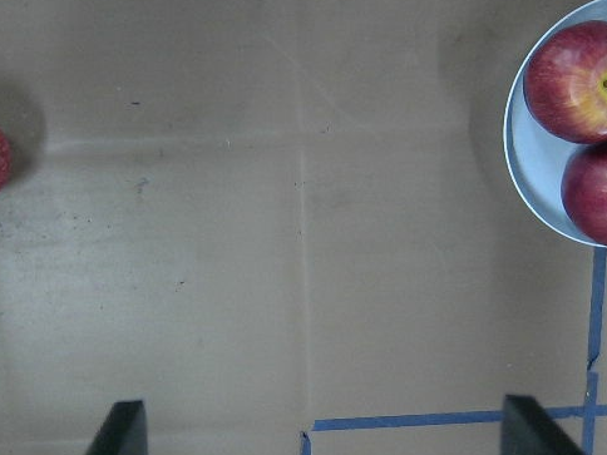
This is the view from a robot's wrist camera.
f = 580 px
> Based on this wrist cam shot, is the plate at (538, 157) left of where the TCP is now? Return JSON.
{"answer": false}
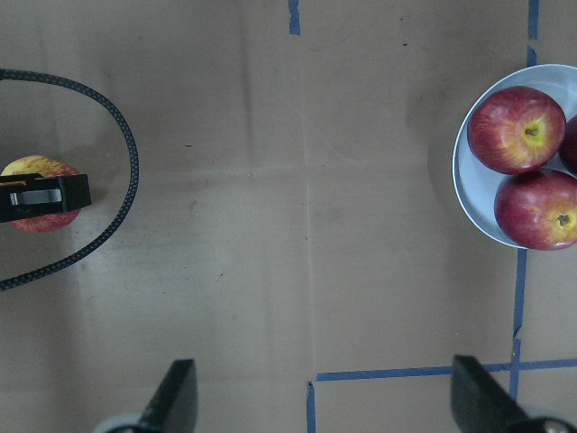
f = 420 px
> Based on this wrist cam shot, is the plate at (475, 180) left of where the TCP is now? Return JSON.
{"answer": false}
